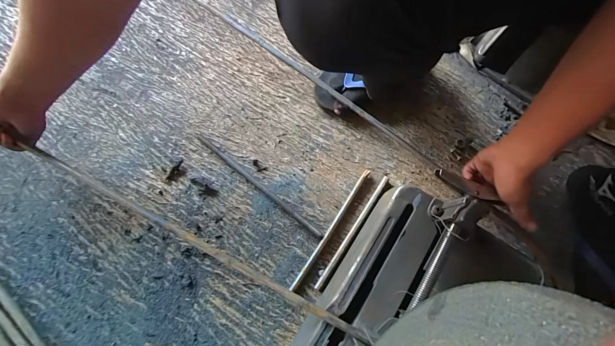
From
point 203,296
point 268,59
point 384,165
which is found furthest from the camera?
point 268,59

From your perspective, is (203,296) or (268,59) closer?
(203,296)

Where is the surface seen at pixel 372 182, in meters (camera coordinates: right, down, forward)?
(0.123, 0.018, 0.506)

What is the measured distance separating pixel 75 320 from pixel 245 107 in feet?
1.509

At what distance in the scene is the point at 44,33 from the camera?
29.9 cm

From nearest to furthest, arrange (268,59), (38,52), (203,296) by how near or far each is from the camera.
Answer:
(38,52), (203,296), (268,59)

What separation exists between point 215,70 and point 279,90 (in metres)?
0.142

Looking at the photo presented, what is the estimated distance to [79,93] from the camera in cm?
53.1

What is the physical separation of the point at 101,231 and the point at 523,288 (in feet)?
1.889

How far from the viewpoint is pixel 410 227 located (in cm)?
41.9

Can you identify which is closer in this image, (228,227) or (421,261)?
(421,261)

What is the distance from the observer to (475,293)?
0.591 ft

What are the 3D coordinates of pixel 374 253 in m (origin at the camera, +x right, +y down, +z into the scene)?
(0.100, 0.122, 0.404)

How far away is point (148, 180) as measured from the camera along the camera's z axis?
49.0 centimetres

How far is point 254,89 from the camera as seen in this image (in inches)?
21.89

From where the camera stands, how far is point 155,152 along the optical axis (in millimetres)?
506

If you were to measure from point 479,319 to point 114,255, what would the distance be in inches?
20.80

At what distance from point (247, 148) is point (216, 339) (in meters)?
0.327

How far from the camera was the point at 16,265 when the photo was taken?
0.453 meters

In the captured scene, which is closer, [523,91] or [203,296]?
[203,296]

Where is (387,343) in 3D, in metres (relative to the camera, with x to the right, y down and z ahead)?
(0.073, 0.156, 0.246)

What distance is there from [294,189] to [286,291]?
18.8 cm

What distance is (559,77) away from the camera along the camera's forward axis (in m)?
0.289
